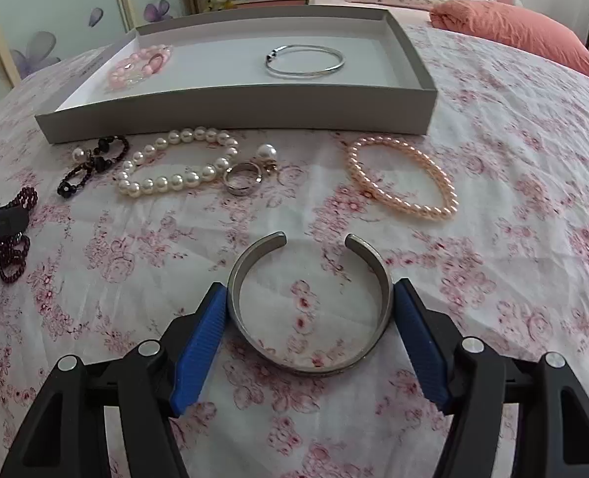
Input: Next, the distance between pixel (252, 341) and pixel (395, 372). Give it in m. Number only.
Output: 0.056
Input: Tell me the distance from the viewpoint to pixel (395, 372). Give it in m. Number only.
Output: 0.106
Input: From the camera, how far is pixel (208, 232)? Give it in m. Number only.
Output: 0.148
Input: What's the distance to pixel (269, 90) from the camera position? Give it in m. Number only.
Output: 0.160
Input: From the camera, how far is pixel (377, 165)? Give it in m. Number only.
Output: 0.166
